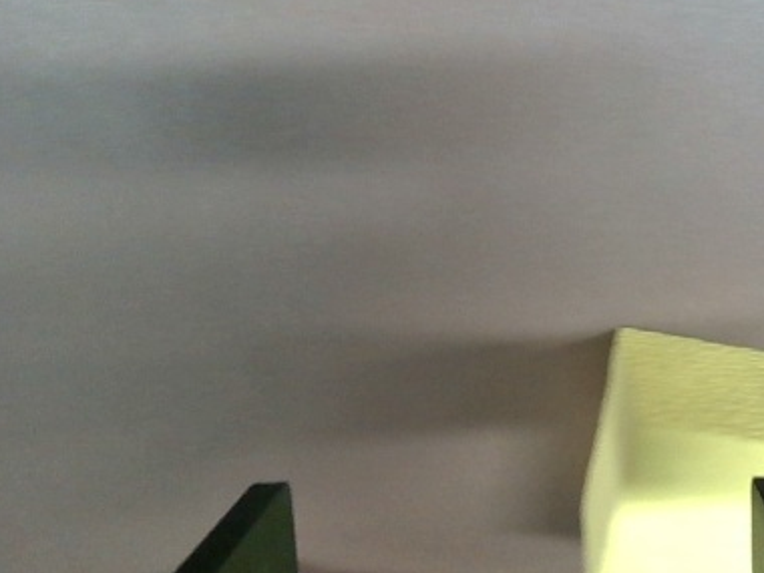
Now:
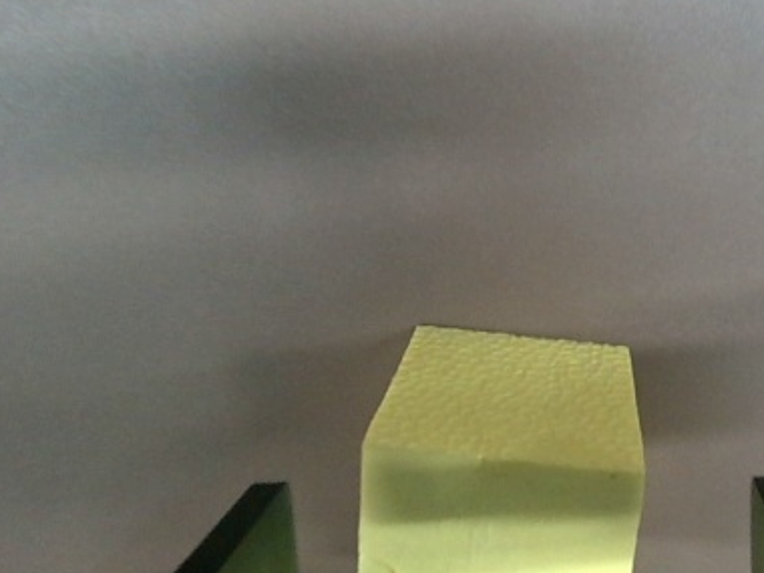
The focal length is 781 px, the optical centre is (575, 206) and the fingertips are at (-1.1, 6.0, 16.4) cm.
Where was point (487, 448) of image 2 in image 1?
[731, 434]
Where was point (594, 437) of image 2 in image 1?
out of view
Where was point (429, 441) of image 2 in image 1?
[679, 425]
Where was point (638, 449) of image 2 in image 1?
out of view
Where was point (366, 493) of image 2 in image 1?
[610, 472]
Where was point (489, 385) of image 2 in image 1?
[708, 380]
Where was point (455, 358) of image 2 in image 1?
[667, 357]
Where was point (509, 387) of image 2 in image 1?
[725, 383]
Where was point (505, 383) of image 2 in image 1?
[720, 380]
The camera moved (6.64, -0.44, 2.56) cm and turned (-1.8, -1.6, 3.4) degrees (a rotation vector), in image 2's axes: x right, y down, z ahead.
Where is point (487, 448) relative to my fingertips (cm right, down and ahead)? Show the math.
In image 1: (731, 434)
Lens distortion: small
Without the rotation = (731, 434) rotated by (1.8, 1.6, -3.4) degrees = (765, 399)
Disparity in x = 765 - 487 = 278 px
Pixels from centre = 765 - 575 = 190 px
Depth = (focal length * move right - pixels from centre * move ahead) / disparity = (781 * 6.64 - 190 * 2.56) / 278 = (5185.84 - 486.4) / 278 = 4699.44 / 278 = 16.9 cm
Right of the camera = (x - centre x) * depth / focal length = (487 - 575) * 16.9 / 781 = -1.9 cm
Down from the camera = (y - centre y) * depth / focal length = (448 - 206) * 16.9 / 781 = 5.2 cm
Offset = (right, down, depth) - fingertips = (-1.9, 5.2, 16.9) - (-1.1, 6.0, 16.4) = (-0.8, -0.8, 0.5) cm
Between the fingers? maybe
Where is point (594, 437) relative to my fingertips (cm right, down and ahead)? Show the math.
In image 1: out of view, so can't triangulate
Estimated depth ~ 17.5 cm
Right of the camera = (x - centre x) * depth / focal length = (594 - 575) * 17.5 / 781 = 0.4 cm
Down from the camera = (y - centre y) * depth / focal length = (437 - 206) * 17.5 / 781 = 5.2 cm
Offset = (right, down, depth) - fingertips = (0.4, 5.2, 17.5) - (-1.1, 6.0, 16.4) = (1.5, -0.8, 1.1) cm
Between the fingers? maybe
